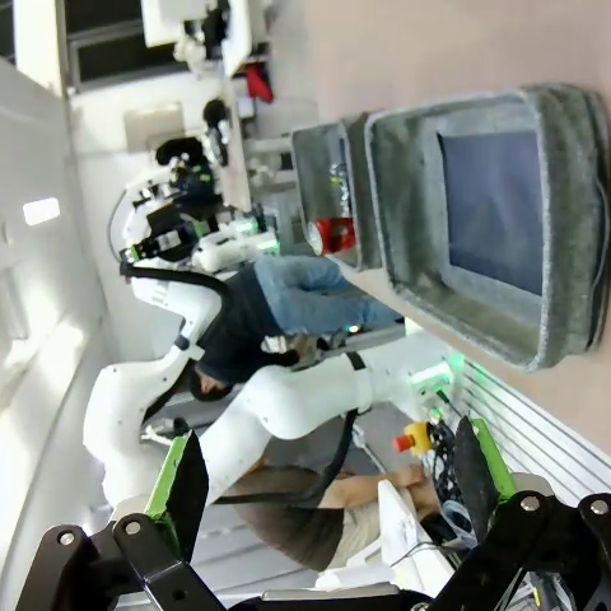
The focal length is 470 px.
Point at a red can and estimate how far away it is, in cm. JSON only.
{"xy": [331, 234], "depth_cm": 67.0}
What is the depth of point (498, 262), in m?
0.467
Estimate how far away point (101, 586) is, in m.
0.082
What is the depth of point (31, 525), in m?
2.316
